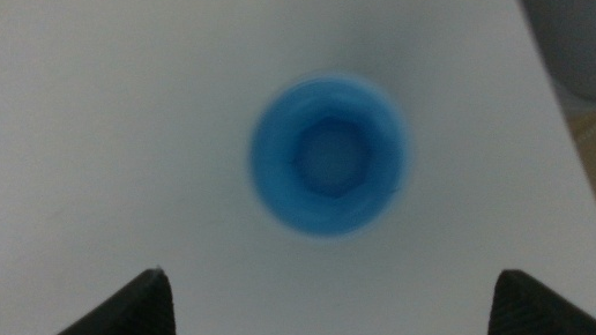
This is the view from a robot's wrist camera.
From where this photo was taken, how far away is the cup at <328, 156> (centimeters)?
30.0 centimeters
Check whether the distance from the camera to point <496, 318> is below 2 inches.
nope
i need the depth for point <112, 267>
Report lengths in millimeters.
311 millimeters
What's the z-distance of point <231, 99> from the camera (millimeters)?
308 millimeters
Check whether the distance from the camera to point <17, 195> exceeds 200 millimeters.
yep
